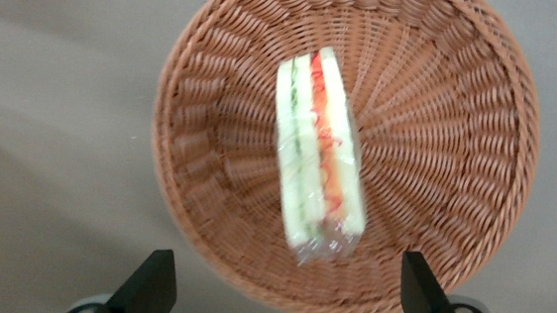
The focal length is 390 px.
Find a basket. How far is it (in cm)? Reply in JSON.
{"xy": [445, 139], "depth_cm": 32.6}
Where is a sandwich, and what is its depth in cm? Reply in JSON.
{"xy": [318, 153], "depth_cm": 25.0}
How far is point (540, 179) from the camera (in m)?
0.345
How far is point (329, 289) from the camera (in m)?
0.330
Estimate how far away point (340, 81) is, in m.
0.277
